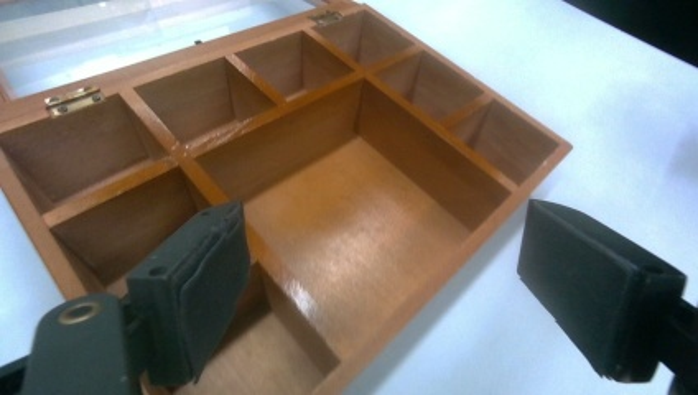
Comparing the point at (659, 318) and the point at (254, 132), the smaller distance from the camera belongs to the point at (659, 318).
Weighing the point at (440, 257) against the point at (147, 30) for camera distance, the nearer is the point at (440, 257).
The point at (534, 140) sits 0.236 m from the camera.
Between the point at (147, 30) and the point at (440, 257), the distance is 0.313 m.
